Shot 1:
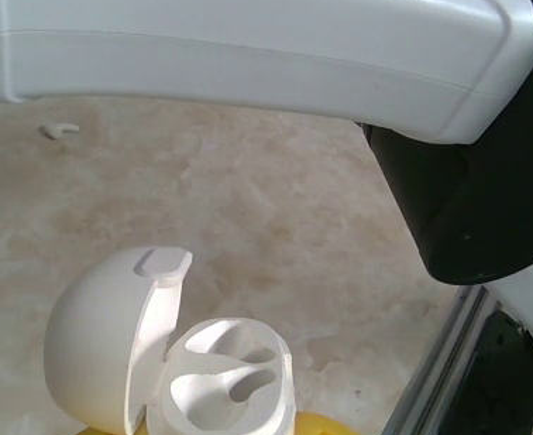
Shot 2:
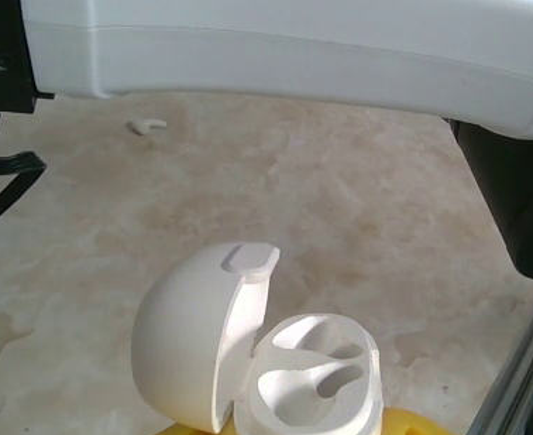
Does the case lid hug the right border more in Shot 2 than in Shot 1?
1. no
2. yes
2
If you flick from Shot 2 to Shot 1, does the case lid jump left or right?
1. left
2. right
1
